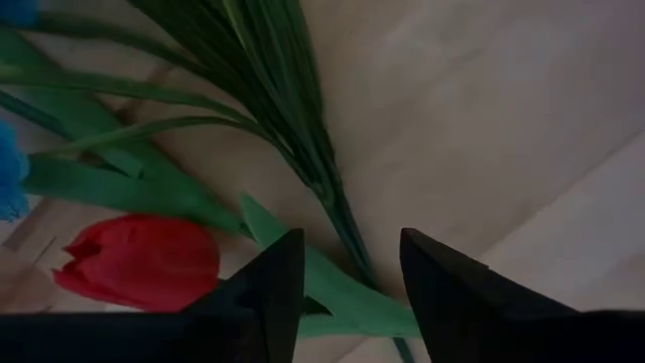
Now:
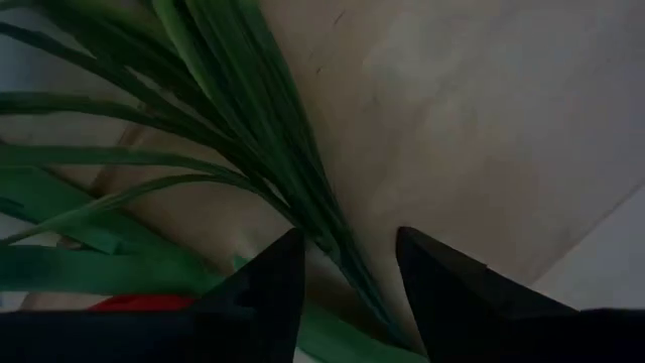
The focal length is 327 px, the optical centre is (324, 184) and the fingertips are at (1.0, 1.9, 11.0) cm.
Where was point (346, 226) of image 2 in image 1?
[340, 178]
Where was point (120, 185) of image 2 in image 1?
[147, 113]
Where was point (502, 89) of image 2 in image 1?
[496, 77]
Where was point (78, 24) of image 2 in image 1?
out of view
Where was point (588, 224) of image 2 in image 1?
[548, 197]
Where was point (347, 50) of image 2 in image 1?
[373, 25]
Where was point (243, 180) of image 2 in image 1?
[258, 129]
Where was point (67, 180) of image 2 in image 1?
[98, 102]
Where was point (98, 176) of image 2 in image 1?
[126, 104]
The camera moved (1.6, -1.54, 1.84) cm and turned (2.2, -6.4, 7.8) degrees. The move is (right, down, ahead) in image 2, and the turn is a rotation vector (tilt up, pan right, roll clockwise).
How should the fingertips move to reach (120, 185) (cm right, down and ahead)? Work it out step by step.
In image 1: (147, 113)
Lens distortion: small
Without the rotation = (147, 113) rotated by (-2.2, 6.4, -7.8) degrees = (186, 150)
Parallax in x = 186 − 120 = 66 px
Pixels from centre = 186 − 324 = -138 px
Depth = (focal length × move right − pixels from centre × move ahead) / parallax = (327 × 1.6 − (-138) × 1.84) / 66 = (523.2 − (-253.92)) / 66 = 777.12 / 66 = 11.8 cm
Right of the camera = (x − centre x) × depth / focal length = (120 − 324) × 11.8 / 327 = -7.4 cm
Down from the camera = (y − centre y) × depth / focal length = (185 − 184) × 11.8 / 327 = 0.0 cm
Offset = (right, down, depth) − fingertips = (-7.4, 0.0, 11.8) − (1.0, 1.9, 11.0) = (-8.4, -1.9, 0.8) cm
Between the fingers? no
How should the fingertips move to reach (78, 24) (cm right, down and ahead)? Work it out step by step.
In image 1: out of view, so can't triangulate
Depth ≈ 9.8 cm
Right of the camera ≈ -7.5 cm
Down from the camera ≈ -4.8 cm
Offset = (right, down, depth) − fingertips = (-7.5, -4.8, 9.8) − (1.0, 1.9, 11.0) = (-8.5, -6.7, -1.2) cm
Between the fingers? no
